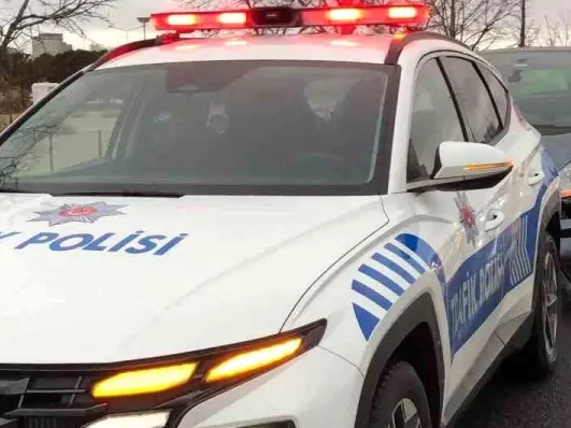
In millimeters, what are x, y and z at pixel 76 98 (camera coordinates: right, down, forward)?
(-838, -465, 4419)

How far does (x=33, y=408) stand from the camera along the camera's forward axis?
2340 mm

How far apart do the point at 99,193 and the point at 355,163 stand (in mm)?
853

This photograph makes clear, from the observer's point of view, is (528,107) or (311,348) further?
(528,107)

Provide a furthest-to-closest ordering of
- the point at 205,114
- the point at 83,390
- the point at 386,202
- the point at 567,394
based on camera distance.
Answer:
the point at 567,394 → the point at 205,114 → the point at 386,202 → the point at 83,390

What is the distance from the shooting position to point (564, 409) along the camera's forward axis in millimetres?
4861

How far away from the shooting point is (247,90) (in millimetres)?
4047

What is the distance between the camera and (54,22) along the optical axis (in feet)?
36.7

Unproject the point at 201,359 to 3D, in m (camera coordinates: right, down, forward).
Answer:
(-0.18, 0.32, 2.38)

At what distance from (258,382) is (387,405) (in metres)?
0.52

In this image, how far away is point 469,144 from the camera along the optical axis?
3.58 m

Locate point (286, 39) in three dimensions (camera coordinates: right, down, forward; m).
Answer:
(0.01, -0.72, 4.49)

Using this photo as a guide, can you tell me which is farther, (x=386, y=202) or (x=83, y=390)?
(x=386, y=202)

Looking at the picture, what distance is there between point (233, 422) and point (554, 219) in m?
3.54

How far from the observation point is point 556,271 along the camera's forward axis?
5.60m

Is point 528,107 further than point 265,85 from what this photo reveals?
Yes

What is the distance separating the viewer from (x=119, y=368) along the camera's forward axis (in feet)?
7.64

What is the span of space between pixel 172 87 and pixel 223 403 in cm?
208

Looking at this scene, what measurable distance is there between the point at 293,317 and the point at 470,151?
1272mm

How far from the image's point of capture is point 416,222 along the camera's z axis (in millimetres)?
3357

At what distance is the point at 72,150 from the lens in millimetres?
4331

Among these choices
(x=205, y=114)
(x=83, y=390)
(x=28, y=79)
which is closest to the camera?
(x=83, y=390)

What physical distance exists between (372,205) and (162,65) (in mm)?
1444
